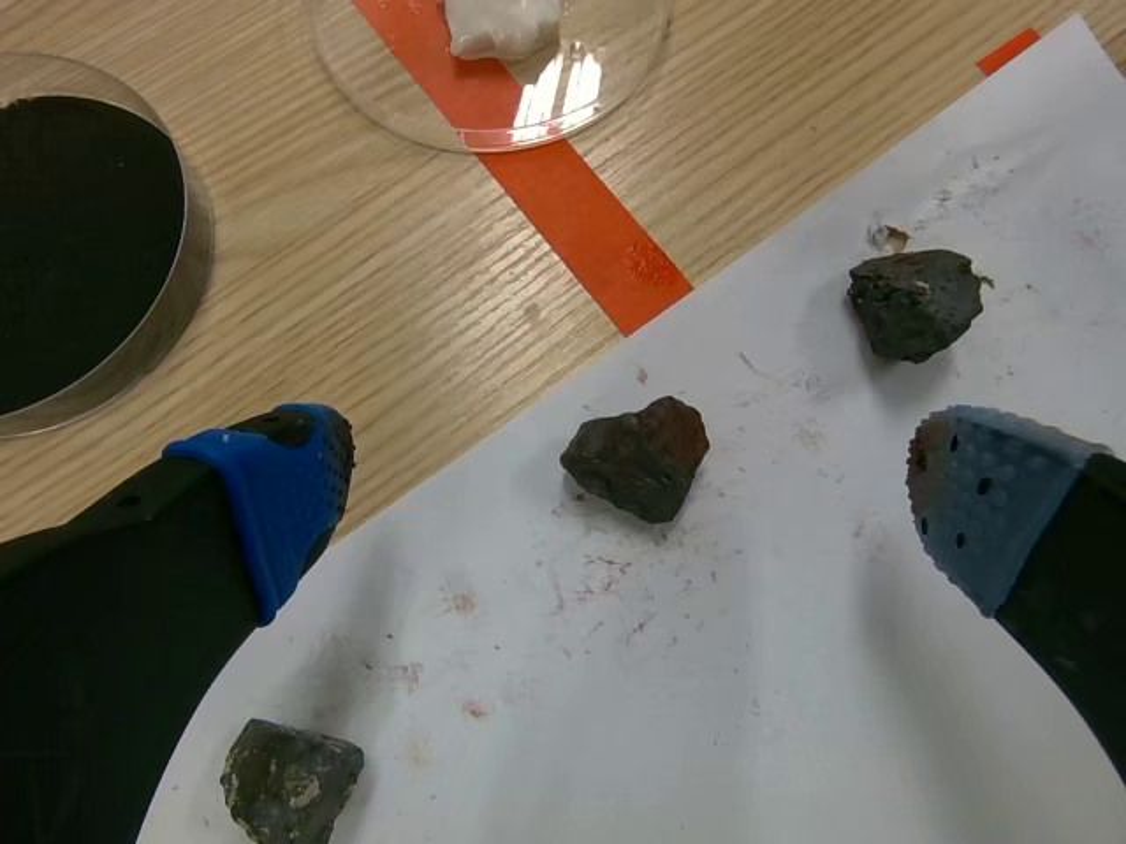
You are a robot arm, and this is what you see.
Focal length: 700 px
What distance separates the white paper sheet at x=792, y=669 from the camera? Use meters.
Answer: 0.139 meters or so.
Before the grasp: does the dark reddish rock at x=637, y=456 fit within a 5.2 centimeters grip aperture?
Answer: Yes
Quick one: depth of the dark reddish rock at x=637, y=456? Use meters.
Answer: I'd say 0.132 meters.
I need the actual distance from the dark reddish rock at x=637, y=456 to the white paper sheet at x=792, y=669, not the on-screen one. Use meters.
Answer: My estimate is 0.054 meters.
